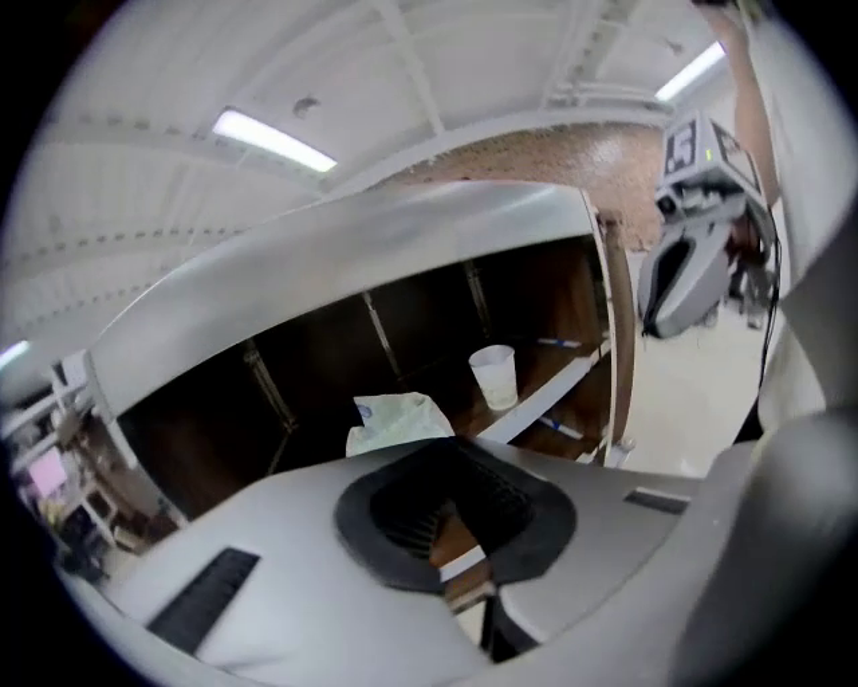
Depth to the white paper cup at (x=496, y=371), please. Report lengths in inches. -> 10.7
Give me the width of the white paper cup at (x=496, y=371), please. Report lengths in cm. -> 5.7
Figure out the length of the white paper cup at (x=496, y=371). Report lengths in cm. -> 10.1
